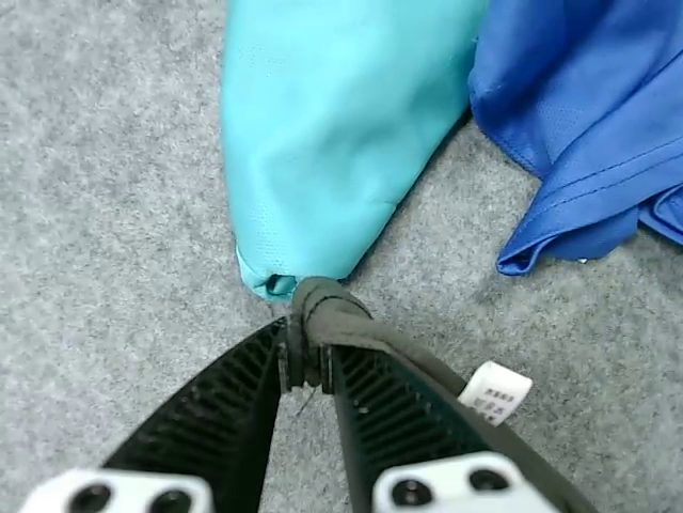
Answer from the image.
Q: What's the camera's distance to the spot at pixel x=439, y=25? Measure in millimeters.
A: 159 mm or so.
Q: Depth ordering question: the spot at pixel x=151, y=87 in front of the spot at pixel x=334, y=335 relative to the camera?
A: No.
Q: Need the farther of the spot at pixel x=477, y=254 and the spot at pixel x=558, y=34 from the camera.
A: Looks like the spot at pixel x=477, y=254.
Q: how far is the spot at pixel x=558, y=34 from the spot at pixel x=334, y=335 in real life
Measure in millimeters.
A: Looks like 127 mm.
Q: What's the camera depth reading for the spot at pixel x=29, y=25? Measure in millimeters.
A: Approximately 200 mm.
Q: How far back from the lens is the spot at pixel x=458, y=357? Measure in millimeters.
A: Estimated at 188 mm.
